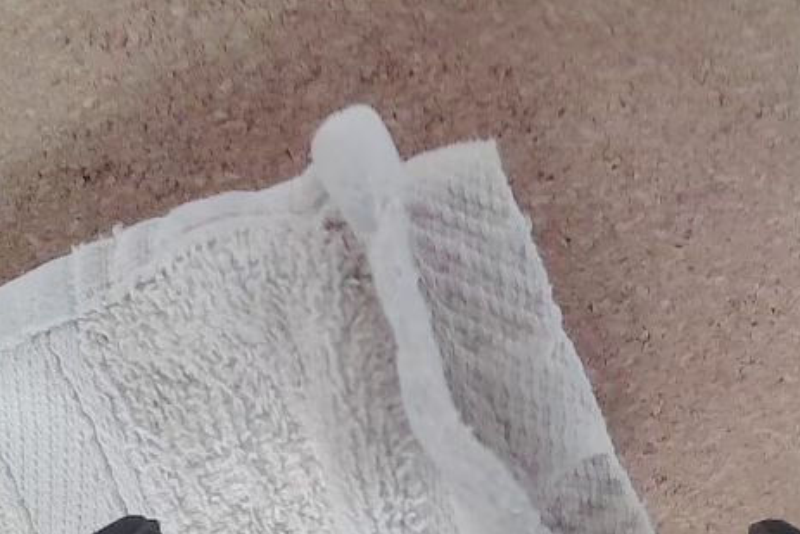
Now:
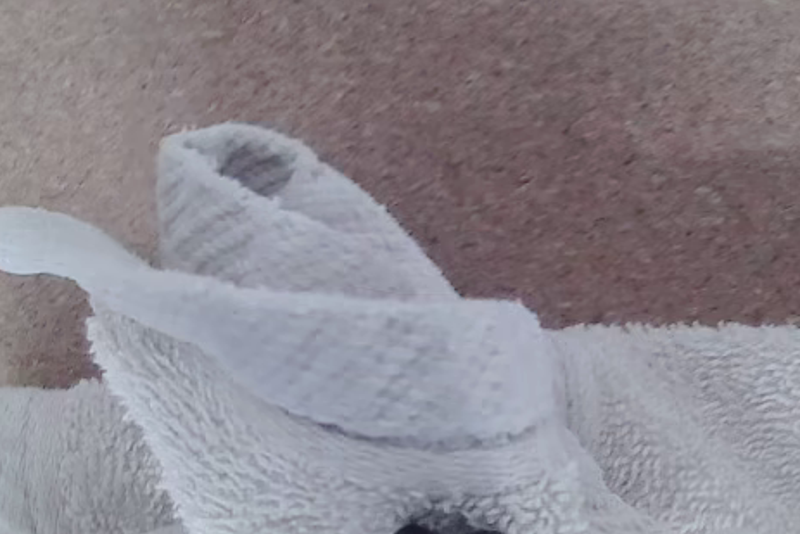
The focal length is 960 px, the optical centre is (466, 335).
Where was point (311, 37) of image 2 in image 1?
out of view
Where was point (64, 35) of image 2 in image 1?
out of view
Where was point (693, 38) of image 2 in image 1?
out of view
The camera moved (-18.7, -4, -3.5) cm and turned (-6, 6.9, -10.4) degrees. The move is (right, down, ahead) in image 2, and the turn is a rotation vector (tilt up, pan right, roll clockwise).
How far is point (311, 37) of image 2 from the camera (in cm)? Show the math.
In image 1: out of view, so can't triangulate
Estimated depth: about 15.5 cm
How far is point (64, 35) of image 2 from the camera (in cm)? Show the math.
In image 1: out of view, so can't triangulate
Estimated depth: about 15.2 cm
